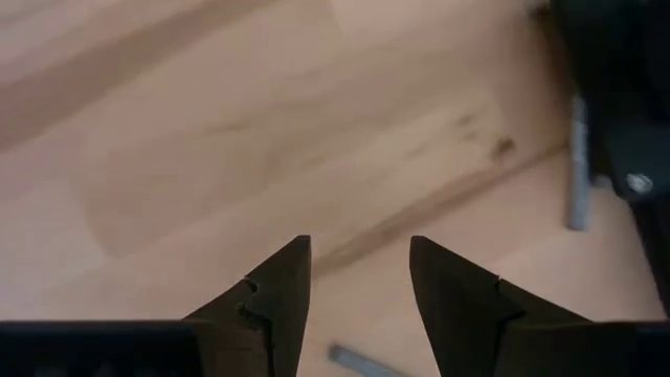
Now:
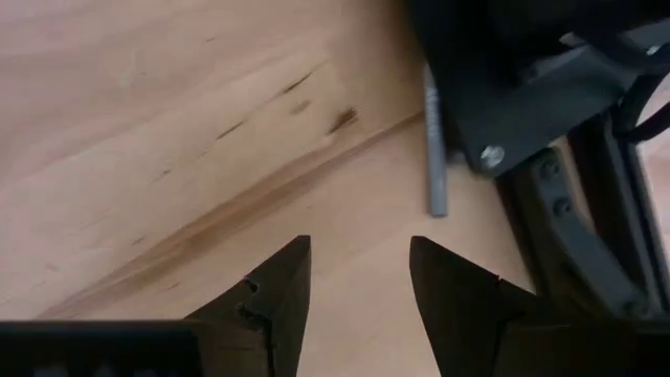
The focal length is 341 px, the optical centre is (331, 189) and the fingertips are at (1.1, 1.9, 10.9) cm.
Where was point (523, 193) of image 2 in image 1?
[662, 218]
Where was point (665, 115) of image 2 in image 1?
out of view
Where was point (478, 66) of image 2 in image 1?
[632, 106]
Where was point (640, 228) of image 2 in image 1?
out of view
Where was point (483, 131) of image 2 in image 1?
[631, 160]
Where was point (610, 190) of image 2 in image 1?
out of view
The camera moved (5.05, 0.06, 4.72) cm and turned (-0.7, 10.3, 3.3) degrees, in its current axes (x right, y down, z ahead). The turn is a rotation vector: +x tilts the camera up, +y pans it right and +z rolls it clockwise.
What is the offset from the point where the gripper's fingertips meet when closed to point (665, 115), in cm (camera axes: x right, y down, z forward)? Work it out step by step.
In image 1: out of view, so can't triangulate
Depth ≈ 14.1 cm
Right of the camera ≈ 14.0 cm
Down from the camera ≈ -3.1 cm
Offset = (right, down, depth) - fingertips = (14.0, -3.1, 14.1) - (1.1, 1.9, 10.9) = (12.9, -5.0, 3.2) cm
Between the fingers? no
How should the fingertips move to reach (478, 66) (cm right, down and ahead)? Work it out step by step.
In image 1: (632, 106)
Lens distortion: small
Corrected for the turn = (632, 106) rotated by (0.7, -10.3, -3.3) degrees = (533, 99)
Shift in x = 533 - 478 = 55 px
Pixels from centre = 533 - 331 = 202 px
Depth = (focal length × move right - pixels from centre × move ahead) / shift = (341 × 5.05 - 202 × 4.72) / 55 = (1722.05 - 953.44) / 55 = 768.61 / 55 = 14.0 cm
Right of the camera = (x - centre x) × depth / focal length = (478 - 331) × 14.0 / 341 = 6.0 cm
Down from the camera = (y - centre y) × depth / focal length = (66 - 189) × 14.0 / 341 = -5.0 cm
Offset = (right, down, depth) - fingertips = (6.0, -5.0, 14.0) - (1.1, 1.9, 10.9) = (4.9, -6.9, 3.1) cm
Between the fingers? no
